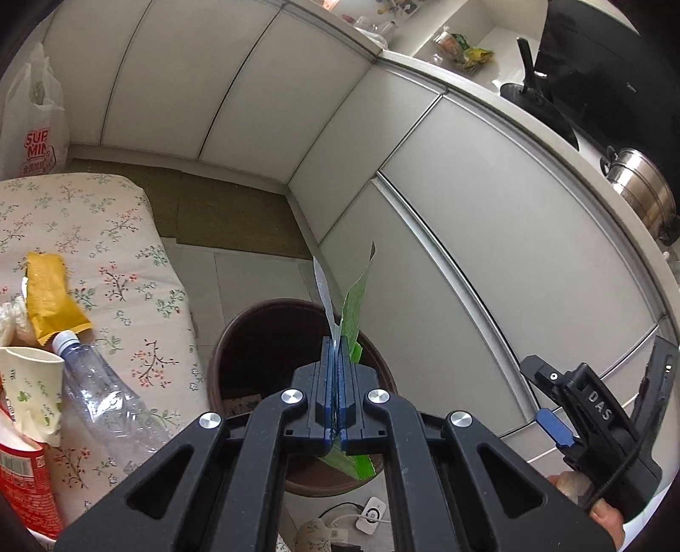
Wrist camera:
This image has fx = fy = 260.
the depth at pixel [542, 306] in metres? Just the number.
0.366
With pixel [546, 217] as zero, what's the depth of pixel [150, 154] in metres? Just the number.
0.315
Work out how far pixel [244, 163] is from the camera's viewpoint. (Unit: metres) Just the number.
0.901
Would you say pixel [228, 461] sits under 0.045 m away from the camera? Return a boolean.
False
